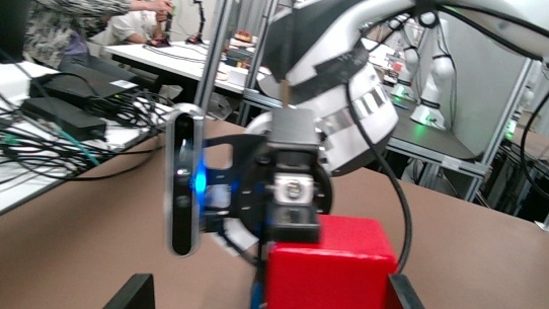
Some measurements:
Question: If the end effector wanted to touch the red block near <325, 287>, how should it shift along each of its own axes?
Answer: right: 26 millimetres, then down: 22 millimetres, then forward: 41 millimetres

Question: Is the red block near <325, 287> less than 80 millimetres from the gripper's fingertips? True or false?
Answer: true

